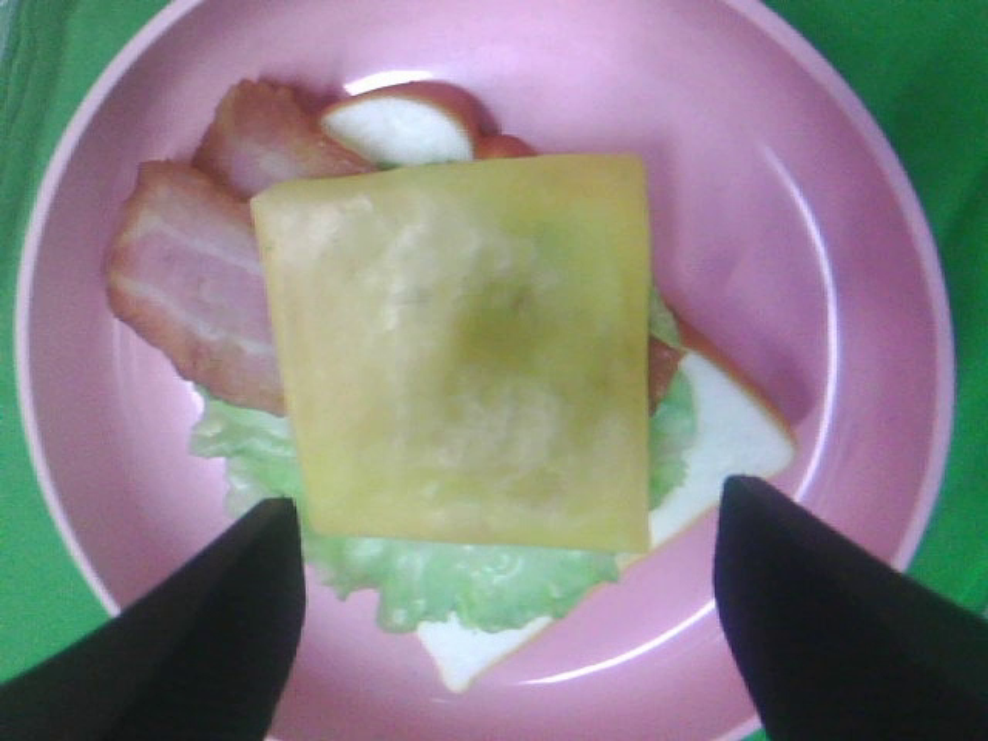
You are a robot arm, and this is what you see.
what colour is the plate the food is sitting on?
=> the plate is pink.
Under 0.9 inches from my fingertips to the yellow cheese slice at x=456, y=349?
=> no
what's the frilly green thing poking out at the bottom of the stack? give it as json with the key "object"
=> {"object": "lettuce"}
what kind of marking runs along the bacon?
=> pale lengthwise streaks
